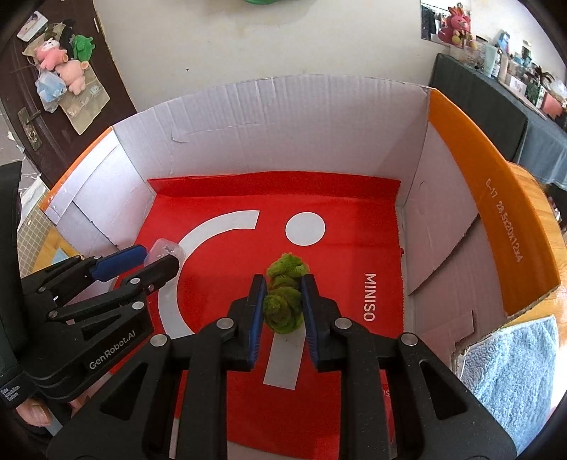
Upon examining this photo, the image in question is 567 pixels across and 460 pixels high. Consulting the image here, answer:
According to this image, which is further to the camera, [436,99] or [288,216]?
[288,216]

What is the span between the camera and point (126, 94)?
1.016m

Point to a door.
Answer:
(71,153)

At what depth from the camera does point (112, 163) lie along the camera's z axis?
16.7cm

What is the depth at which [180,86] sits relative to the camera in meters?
1.011

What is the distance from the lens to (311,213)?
0.601ft

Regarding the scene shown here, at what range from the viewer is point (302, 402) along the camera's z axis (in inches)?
3.88

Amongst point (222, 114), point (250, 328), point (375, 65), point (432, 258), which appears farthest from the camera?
point (375, 65)

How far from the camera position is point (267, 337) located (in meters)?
0.131

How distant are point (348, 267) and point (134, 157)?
0.234 metres

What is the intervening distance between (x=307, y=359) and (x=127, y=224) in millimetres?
216

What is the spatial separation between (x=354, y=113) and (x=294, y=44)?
3.329 feet

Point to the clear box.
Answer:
(165,250)

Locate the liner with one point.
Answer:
(336, 389)

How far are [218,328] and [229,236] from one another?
116mm

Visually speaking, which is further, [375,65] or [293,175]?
[375,65]

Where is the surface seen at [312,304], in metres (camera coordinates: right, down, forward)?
(0.014, 0.035, 0.092)

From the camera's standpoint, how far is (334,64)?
828 millimetres

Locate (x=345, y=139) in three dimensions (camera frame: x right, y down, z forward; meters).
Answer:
(0.045, -0.061, 0.143)

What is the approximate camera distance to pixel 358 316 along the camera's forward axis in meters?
0.128
